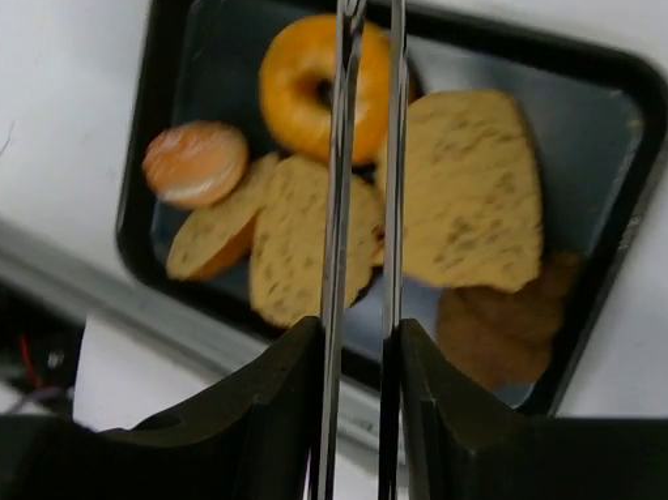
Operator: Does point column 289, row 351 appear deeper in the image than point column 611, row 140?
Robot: No.
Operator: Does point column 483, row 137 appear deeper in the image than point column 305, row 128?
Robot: No.
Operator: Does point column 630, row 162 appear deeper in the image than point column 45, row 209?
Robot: No.
